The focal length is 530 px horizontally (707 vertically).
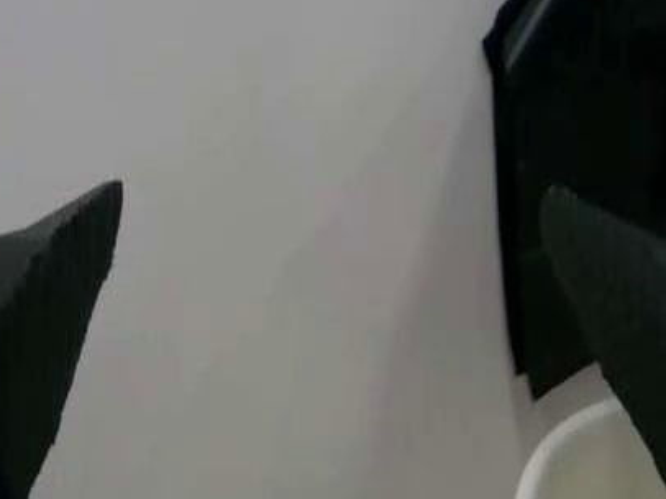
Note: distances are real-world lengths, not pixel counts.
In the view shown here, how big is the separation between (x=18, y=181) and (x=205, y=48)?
0.702ft

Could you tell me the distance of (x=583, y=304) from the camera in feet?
0.377

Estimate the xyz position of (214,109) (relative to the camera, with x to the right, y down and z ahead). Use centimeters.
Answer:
(-11.3, -10.0, 49.5)

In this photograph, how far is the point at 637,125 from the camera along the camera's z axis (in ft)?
1.600

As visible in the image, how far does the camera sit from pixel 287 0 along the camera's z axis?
1.558 ft

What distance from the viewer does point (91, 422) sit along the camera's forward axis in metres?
0.573

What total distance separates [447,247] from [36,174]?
41.2cm

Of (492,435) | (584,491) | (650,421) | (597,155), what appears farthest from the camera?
(492,435)

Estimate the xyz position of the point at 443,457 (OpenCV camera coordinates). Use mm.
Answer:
(121, 171, 612)

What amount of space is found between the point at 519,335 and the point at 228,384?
304mm

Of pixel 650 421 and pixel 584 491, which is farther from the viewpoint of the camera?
pixel 584 491

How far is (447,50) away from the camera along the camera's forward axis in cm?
49.7

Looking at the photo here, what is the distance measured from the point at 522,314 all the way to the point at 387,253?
13.0cm

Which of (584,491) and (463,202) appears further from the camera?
(463,202)

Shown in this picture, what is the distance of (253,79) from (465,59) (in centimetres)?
19.8

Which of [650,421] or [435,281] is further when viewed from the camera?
[435,281]

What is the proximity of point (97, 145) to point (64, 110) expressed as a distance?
0.128ft

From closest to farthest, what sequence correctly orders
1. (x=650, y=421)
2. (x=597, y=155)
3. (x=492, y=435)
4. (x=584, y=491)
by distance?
(x=650, y=421) < (x=584, y=491) < (x=597, y=155) < (x=492, y=435)

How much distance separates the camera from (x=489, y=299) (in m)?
0.566

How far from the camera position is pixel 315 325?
22.09 inches

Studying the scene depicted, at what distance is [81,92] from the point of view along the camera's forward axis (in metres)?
0.482

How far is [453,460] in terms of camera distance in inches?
24.20

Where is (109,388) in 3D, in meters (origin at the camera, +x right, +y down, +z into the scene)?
(-0.241, 0.112, 0.563)
